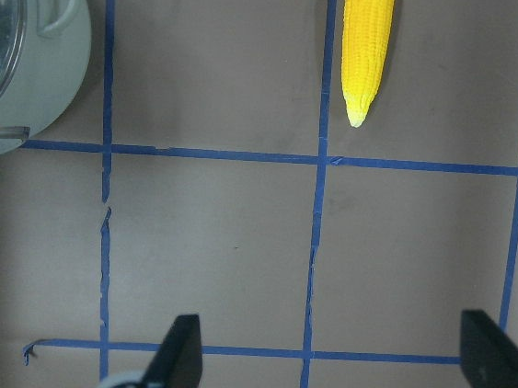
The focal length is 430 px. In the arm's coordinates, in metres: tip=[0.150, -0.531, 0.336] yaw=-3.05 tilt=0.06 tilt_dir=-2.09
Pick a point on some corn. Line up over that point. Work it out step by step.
Corn: pixel (368, 29)
Spot straight below the gripper: (299, 202)
Offset right in the picture ≈ 0.071 m
Offset up in the picture ≈ 0.182 m
Picture right, in the arm's axes = (cos(yaw), sin(yaw)) = (cos(-3.05), sin(-3.05)) = (-0.996, -0.091)
Picture up, in the arm's axes = (-sin(yaw), cos(yaw)) = (0.091, -0.996)
Move = offset right * picture right + offset up * picture up = 0.071 * (-0.996, -0.091) + 0.182 * (0.091, -0.996) = (-0.054, -0.188) m
New position = tip + move = (0.150, -0.531) + (-0.054, -0.188) = (0.096, -0.719) m
Distance to move = sqrt((-0.054)^2 + (-0.188)^2) = 0.196 m
Already lined up (within 0.02 m)? 0.196 >= 0.02, so no
